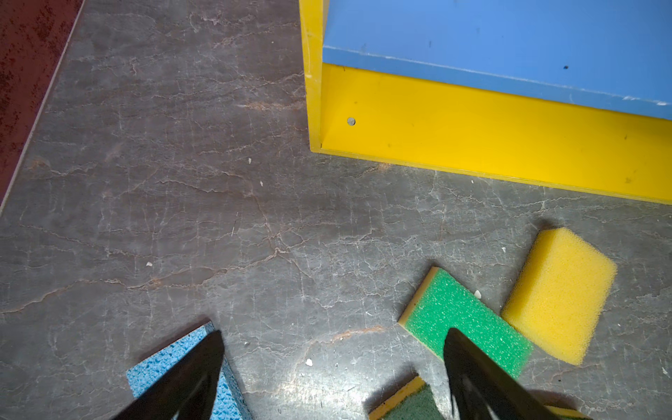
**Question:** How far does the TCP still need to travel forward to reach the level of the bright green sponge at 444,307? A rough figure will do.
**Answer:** 4in

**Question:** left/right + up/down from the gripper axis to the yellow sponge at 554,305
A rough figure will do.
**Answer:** 9in to the right and 4in down

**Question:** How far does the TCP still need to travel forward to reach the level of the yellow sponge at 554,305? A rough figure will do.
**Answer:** 4in

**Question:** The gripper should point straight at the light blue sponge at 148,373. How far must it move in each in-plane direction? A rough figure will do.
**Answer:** 7in to the left and 5in down

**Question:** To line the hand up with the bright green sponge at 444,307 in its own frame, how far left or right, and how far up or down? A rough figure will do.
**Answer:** 4in to the right and 4in down

